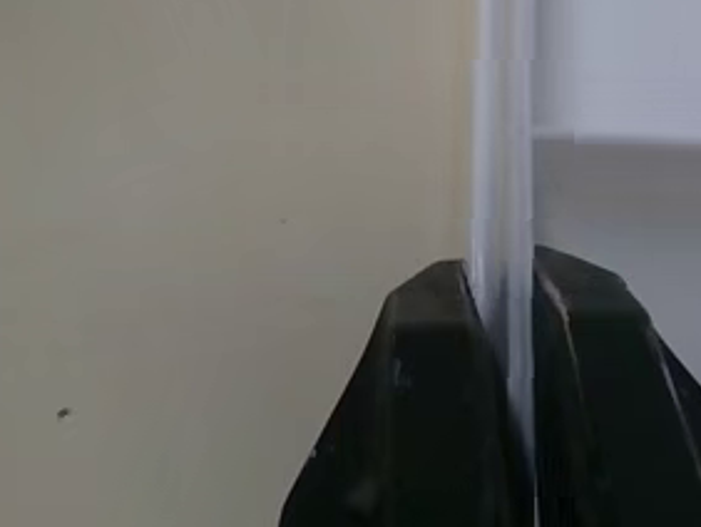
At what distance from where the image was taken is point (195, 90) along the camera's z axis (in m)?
0.110

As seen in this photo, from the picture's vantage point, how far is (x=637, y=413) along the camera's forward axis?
69 mm

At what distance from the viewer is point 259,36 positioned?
0.112 meters

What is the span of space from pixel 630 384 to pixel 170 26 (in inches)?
2.71

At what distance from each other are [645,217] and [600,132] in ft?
0.034

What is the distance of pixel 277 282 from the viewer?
0.104 m

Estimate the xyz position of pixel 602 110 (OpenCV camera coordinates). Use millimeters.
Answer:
(28, -17, 107)

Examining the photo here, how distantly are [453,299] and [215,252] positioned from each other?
33mm

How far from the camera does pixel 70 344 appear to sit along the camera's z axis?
0.103 meters

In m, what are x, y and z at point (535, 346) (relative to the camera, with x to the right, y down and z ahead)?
(0.015, 0.007, 0.081)

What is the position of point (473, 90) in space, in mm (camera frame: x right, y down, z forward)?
(14, -19, 109)

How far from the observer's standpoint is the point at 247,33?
112 millimetres

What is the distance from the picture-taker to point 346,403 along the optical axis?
75 mm

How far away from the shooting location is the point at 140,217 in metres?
0.107

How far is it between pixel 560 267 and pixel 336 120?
0.036 meters

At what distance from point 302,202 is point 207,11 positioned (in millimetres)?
26

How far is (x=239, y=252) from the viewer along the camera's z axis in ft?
0.345

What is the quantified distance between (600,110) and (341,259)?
3.3cm
